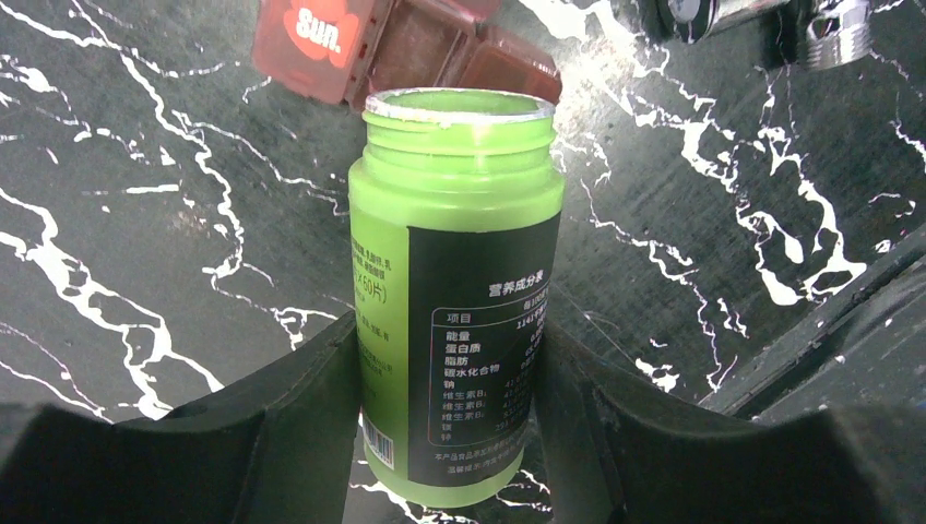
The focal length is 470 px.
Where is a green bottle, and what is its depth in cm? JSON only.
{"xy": [454, 185], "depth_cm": 8.8}
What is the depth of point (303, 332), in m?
0.191
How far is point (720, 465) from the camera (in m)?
0.048
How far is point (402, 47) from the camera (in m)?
0.135
